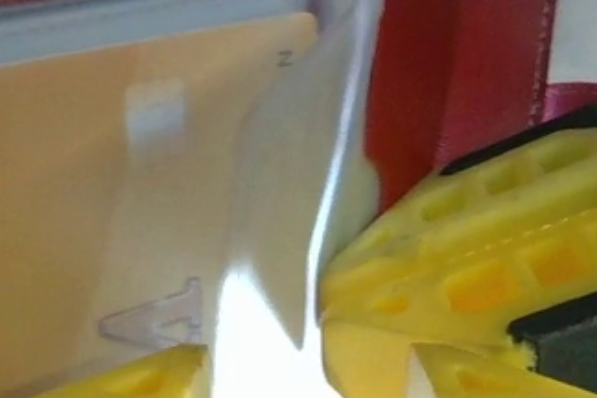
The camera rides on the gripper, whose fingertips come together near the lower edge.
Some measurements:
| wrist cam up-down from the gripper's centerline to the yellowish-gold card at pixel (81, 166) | 2.9 centimetres up |
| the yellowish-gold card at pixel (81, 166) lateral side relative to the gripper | left |
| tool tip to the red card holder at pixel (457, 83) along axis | 6.3 centimetres |
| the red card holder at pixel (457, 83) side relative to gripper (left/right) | right |
